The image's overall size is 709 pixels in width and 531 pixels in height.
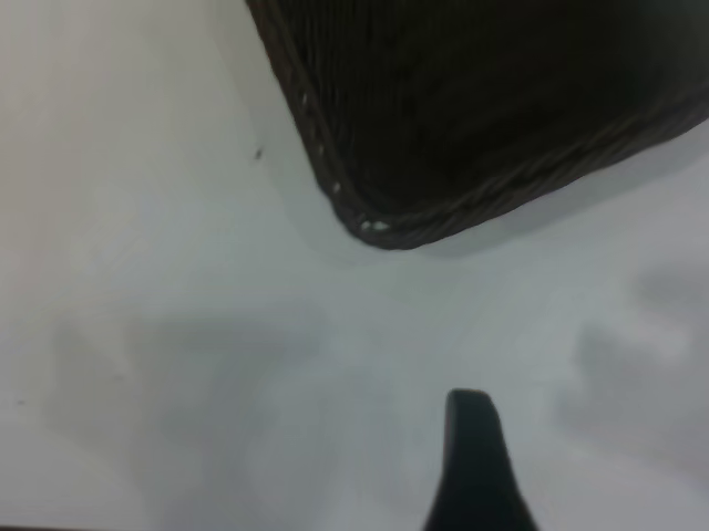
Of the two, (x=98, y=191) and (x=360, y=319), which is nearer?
(x=360, y=319)

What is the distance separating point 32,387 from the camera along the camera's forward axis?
0.489m

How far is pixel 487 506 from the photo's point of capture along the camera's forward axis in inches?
3.44

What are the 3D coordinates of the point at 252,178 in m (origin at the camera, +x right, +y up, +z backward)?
(-0.062, 0.060, -0.433)

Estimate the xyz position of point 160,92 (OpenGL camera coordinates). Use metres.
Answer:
(-0.128, 0.122, -0.463)

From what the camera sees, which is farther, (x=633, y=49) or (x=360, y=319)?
(x=360, y=319)

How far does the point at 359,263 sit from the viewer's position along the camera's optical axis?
40.4cm

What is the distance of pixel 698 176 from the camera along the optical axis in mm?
344

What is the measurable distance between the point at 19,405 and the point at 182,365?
142mm

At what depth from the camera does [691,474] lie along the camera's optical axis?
13.18 inches

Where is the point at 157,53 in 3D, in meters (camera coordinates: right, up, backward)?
(-0.131, 0.150, -0.466)

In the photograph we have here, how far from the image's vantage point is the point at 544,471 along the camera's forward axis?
1.181 feet

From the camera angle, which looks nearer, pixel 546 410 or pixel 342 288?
pixel 546 410

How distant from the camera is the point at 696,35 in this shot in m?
0.342

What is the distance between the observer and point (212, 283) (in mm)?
440

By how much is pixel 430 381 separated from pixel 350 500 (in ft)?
0.285

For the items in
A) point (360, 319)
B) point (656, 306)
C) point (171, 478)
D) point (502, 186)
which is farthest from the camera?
point (171, 478)

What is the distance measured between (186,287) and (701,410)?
30.8 cm

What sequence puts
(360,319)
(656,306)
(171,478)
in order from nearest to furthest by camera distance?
(656,306) < (360,319) < (171,478)

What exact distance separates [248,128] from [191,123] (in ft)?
0.145

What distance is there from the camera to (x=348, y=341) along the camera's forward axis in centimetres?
40.4

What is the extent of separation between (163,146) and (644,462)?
1.145ft

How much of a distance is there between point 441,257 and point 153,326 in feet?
0.661
